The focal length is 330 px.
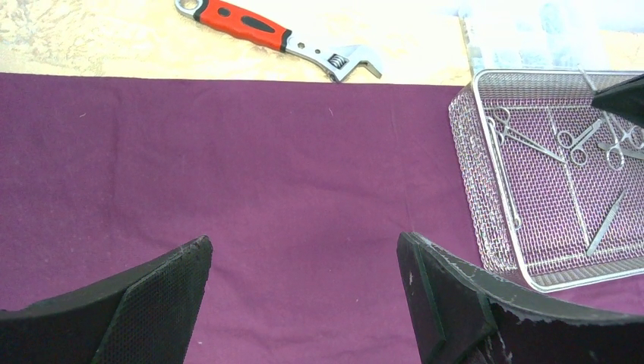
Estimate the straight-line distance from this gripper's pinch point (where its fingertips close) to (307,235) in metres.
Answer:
0.201

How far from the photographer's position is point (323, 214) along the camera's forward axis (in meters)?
0.356

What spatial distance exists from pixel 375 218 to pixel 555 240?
0.246m

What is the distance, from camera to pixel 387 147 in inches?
15.46

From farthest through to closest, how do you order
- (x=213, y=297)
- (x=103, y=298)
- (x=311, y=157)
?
(x=311, y=157) > (x=213, y=297) > (x=103, y=298)

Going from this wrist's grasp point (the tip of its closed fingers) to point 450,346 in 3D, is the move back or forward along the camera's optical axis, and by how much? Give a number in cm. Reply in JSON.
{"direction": "back", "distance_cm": 5.7}

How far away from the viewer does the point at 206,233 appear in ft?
1.065

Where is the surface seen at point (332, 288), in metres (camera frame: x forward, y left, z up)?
(0.340, -0.005, -0.108)

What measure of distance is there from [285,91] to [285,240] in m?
0.172

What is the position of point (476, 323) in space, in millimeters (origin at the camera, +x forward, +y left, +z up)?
(77, -35, -33)

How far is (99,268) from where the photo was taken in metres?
0.296

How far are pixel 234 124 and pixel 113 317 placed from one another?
0.304 m

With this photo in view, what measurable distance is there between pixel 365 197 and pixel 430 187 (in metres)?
0.085

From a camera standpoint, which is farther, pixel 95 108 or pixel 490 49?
pixel 490 49

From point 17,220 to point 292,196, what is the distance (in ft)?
0.821

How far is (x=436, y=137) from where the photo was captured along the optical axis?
41.1 cm

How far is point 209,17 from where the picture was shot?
0.371 metres

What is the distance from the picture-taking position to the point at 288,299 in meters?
0.327

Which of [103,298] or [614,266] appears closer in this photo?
[103,298]

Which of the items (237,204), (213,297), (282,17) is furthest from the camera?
(282,17)

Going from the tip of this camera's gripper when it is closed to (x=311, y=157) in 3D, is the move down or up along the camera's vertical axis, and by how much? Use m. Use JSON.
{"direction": "up", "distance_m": 0.055}

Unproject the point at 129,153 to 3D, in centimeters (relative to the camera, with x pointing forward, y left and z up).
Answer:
(32.6, 19.9, 3.1)

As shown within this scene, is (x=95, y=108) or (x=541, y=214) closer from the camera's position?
(x=95, y=108)

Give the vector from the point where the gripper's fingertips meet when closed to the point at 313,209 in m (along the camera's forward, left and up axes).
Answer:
(0.207, 0.007, -0.003)

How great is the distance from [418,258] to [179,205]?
0.900 ft

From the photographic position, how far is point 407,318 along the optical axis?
34.9 cm

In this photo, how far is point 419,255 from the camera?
118 mm
